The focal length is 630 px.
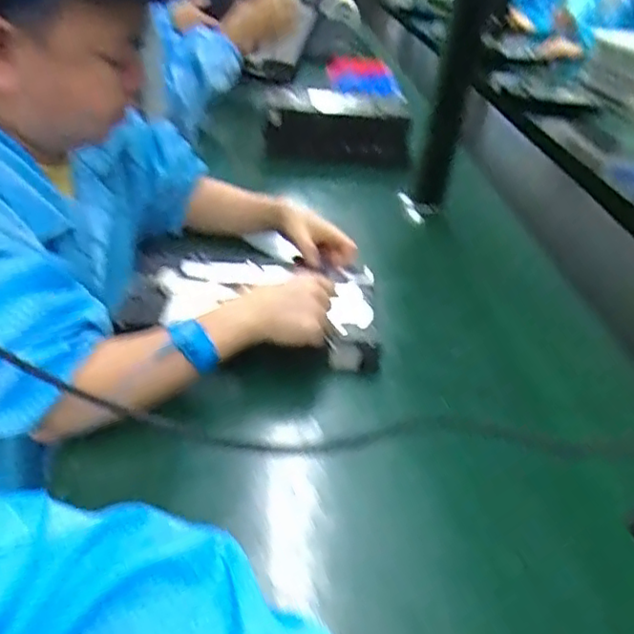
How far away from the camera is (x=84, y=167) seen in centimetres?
58.0

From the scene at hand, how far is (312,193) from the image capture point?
1.002m

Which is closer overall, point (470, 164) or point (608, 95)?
point (470, 164)

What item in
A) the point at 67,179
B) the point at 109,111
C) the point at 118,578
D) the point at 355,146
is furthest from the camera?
the point at 355,146

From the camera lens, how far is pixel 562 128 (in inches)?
80.54

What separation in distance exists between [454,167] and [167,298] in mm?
500

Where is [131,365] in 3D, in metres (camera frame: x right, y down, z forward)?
(-0.137, 0.036, 0.465)

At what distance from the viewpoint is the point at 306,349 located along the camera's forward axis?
0.545 meters

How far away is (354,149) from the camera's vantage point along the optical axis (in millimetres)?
1069

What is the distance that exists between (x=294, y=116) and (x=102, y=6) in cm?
61.7

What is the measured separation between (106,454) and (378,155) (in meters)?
0.793

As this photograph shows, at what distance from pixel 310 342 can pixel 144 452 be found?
0.534ft

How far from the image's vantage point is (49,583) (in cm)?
28.2

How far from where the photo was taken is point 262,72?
1.367 metres

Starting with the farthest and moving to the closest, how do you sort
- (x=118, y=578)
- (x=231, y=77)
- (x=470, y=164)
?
(x=231, y=77) → (x=470, y=164) → (x=118, y=578)

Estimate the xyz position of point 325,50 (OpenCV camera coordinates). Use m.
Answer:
(0.019, -0.626, 1.476)

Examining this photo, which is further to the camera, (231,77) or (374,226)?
(231,77)

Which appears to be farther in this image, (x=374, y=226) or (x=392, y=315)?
(x=374, y=226)

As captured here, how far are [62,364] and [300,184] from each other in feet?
2.139

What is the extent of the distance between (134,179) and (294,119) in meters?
0.455

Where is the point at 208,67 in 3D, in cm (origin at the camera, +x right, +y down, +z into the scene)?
(-19.9, -45.9, 115.9)

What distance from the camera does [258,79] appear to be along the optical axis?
4.558 feet

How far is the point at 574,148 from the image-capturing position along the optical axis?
2.077 meters
